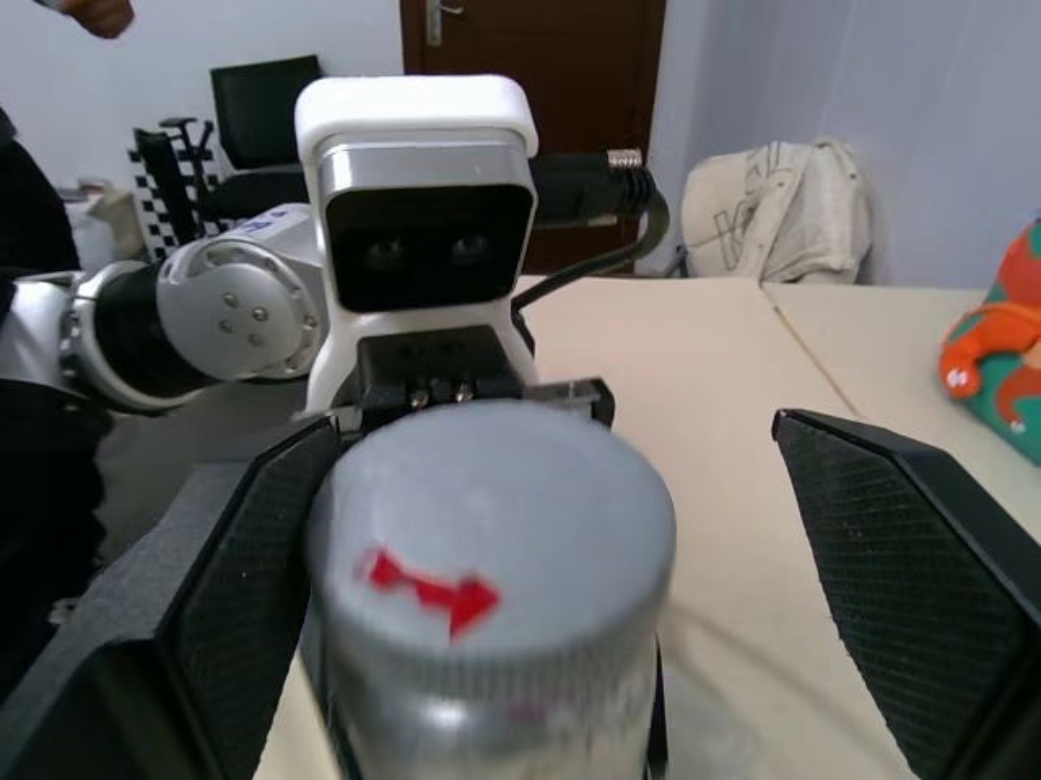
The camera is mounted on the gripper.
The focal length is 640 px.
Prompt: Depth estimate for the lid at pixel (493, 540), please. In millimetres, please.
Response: The lid at pixel (493, 540) sits about 75 millimetres away.

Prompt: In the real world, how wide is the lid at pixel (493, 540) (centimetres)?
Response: Looks like 4 centimetres.

